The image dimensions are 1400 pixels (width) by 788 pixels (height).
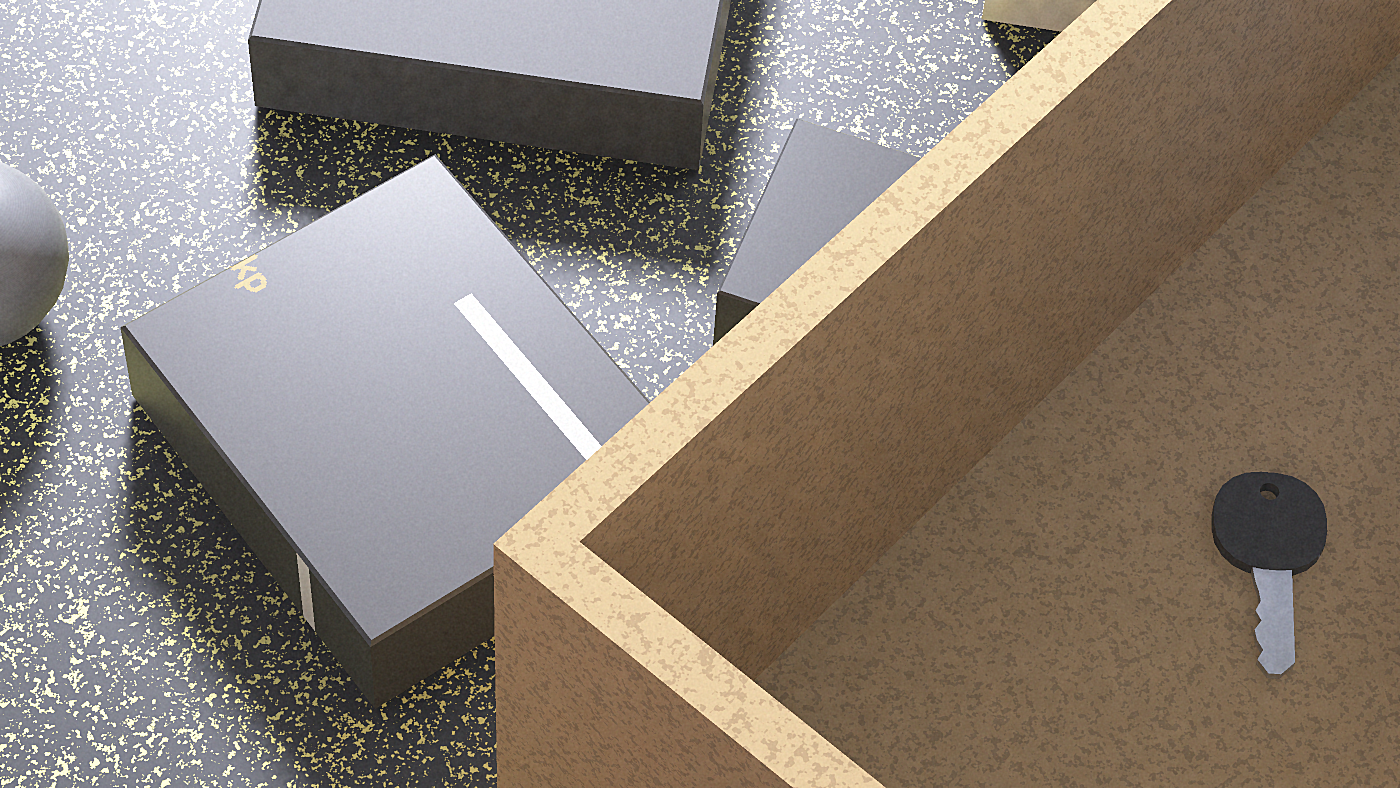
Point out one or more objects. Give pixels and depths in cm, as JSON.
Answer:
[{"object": "key", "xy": [1270, 551], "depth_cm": 69.6}]

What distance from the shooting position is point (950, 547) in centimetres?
69.7

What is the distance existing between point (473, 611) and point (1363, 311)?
8.12 inches

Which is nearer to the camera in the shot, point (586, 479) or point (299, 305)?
point (586, 479)

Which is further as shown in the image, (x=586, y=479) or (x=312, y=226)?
(x=312, y=226)

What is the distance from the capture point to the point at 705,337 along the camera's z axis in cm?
72.6

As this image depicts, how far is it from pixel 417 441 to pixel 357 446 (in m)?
0.012

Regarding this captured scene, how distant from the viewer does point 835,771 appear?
1.758ft

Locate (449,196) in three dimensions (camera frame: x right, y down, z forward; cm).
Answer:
(-5.2, -4.1, 71.1)

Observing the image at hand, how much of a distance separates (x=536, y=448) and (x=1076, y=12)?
6.99 inches

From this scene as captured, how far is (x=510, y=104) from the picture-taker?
741 mm

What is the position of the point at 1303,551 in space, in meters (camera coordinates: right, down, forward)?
(0.123, 0.032, 0.696)

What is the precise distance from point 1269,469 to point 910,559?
0.079m

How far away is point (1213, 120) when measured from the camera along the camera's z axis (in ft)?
2.272

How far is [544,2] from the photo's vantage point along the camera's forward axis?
744mm

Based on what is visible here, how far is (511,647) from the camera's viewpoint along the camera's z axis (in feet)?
1.901

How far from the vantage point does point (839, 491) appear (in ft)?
2.125
